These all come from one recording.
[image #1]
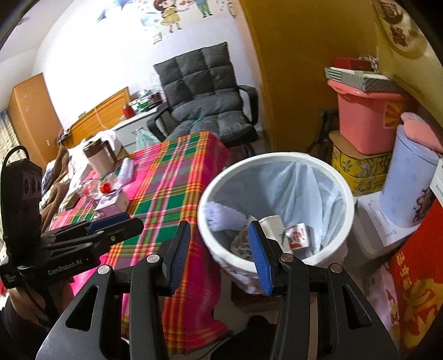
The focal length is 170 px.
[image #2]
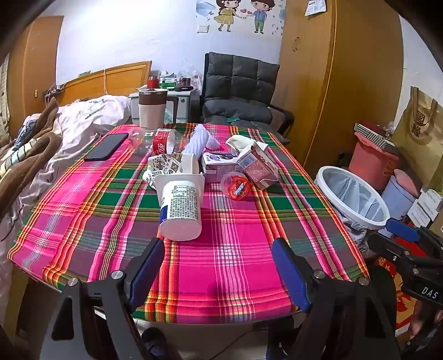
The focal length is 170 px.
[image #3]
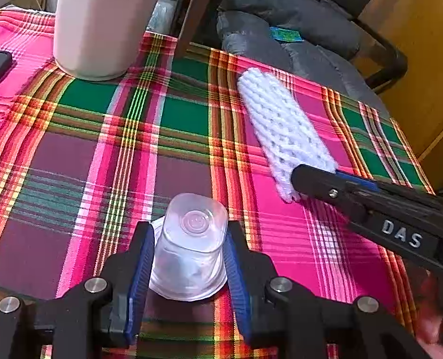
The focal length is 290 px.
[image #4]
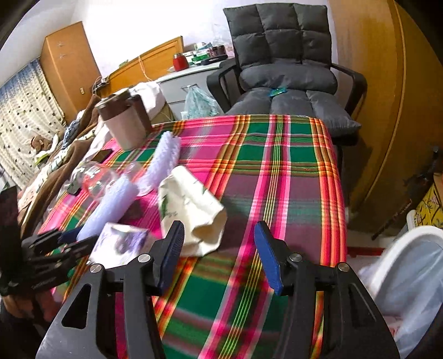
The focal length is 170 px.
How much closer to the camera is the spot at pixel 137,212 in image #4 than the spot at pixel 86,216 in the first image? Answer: 14.8cm.
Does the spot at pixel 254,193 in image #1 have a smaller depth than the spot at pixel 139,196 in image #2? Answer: No.
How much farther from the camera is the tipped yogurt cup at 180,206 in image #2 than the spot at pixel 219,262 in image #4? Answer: 2.9cm.
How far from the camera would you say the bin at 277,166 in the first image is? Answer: 32.5cm.
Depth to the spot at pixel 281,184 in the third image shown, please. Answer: 19.8cm.
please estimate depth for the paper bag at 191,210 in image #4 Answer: 15.9cm.
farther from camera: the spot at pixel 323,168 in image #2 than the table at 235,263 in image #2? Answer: Yes.
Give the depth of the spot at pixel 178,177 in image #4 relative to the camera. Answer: 17.6cm.
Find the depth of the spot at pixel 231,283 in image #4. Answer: 12.7cm.
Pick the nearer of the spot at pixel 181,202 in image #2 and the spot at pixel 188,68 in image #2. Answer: The spot at pixel 181,202 in image #2.
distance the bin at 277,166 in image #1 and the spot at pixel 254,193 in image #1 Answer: 7.3cm.
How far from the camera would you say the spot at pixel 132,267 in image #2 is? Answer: 7.5cm.
